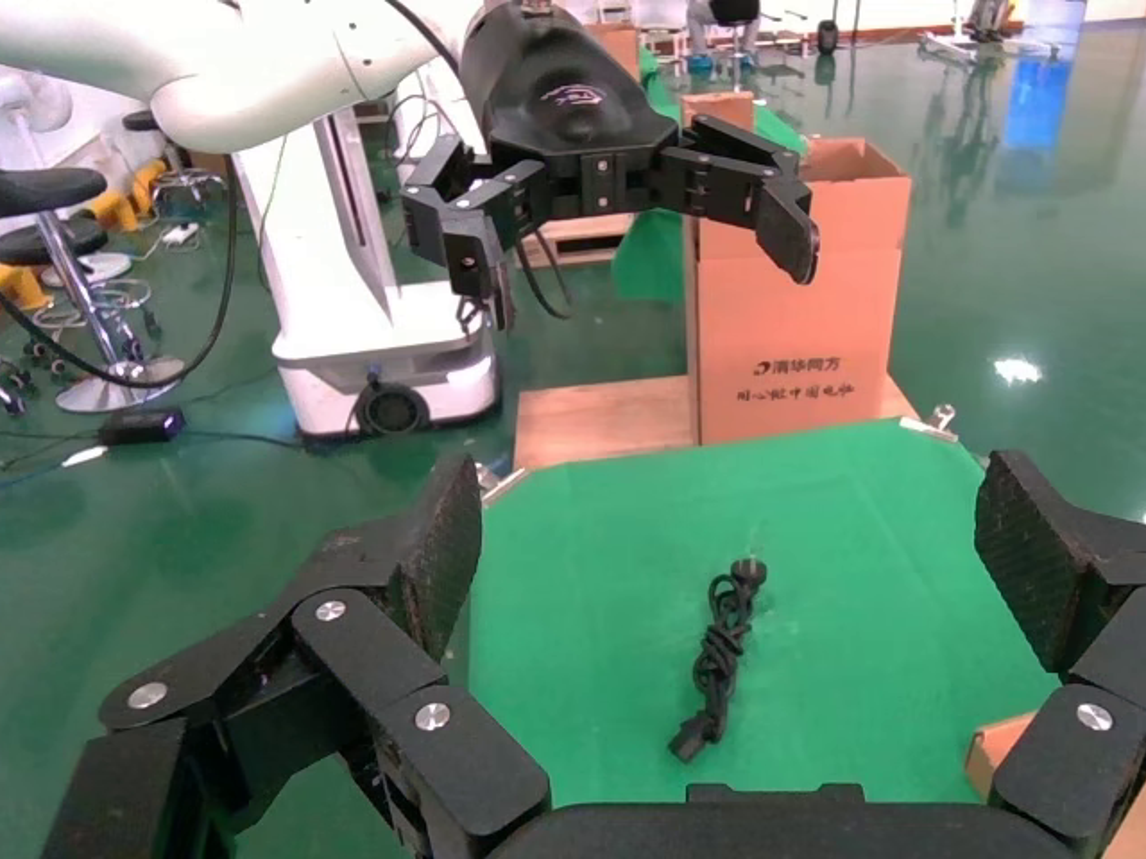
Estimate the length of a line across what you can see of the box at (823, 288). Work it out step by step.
Real size ~ 37.4 cm
Edges: (688, 294), (896, 286)
Size in pixels = sqrt((896 - 688)**2 + (294 - 286)**2) = 208 px
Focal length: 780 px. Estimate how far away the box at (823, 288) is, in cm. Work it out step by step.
Distance from the camera = focal length * real size / size in pixels = 780 * 37.4 / 208 = 140.2 cm
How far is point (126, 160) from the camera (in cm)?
352.9
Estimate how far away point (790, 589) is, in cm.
75.1
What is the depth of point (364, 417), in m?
1.999
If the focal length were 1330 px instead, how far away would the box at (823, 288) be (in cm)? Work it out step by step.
Distance from the camera = focal length * real size / size in pixels = 1330 * 37.4 / 208 = 239.1 cm
